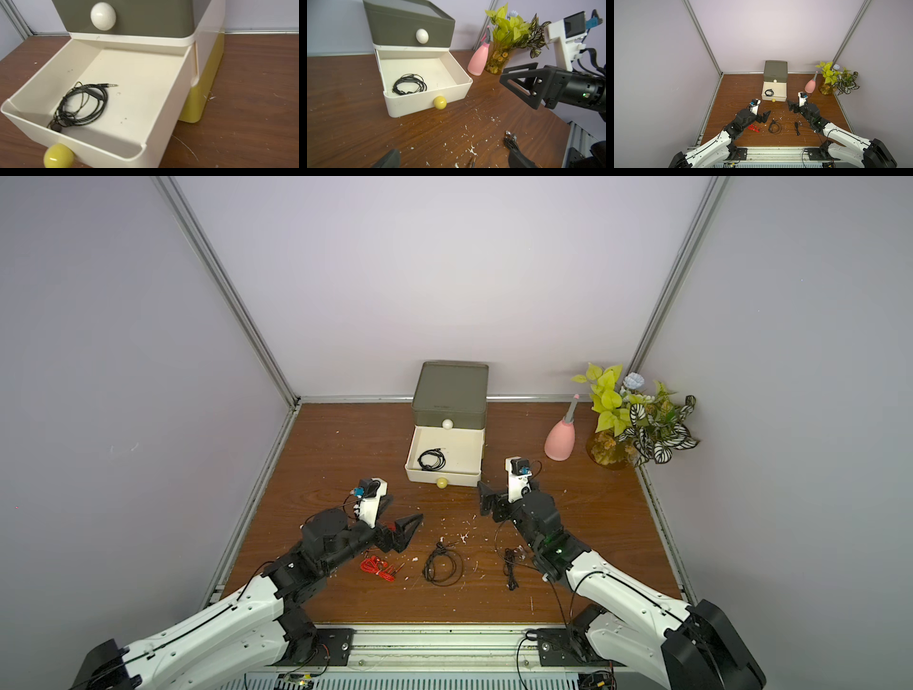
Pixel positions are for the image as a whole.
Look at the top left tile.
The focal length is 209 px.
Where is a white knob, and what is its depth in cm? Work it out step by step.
Position in the image: (103, 15)
Endpoints: (94, 25), (112, 7)
Apparent size = √((112 - 94)² + (25 - 7)²) = 25 px
Real size ≈ 2.8 cm
Depth = focal length · real size / apparent size = 209 · 2.8 / 25 = 23.4 cm
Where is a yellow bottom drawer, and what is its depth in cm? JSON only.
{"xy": [200, 98], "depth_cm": 31.8}
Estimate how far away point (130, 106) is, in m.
0.287
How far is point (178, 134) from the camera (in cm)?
33.1
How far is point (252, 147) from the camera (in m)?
0.290
